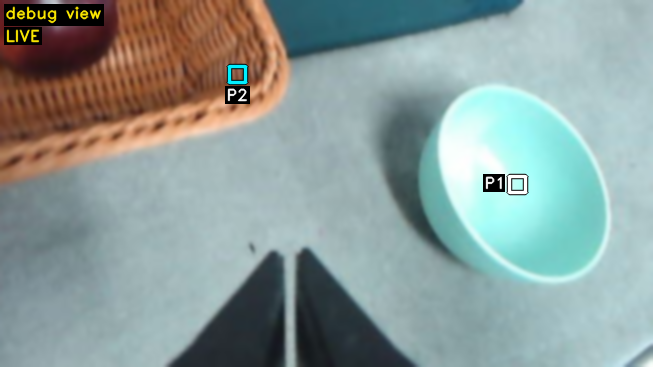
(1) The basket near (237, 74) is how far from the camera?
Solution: 34.4 cm
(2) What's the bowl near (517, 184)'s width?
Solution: 11.9 cm
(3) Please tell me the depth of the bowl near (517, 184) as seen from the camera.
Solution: 44.3 cm
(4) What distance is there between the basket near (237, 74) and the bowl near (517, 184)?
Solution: 21.7 cm
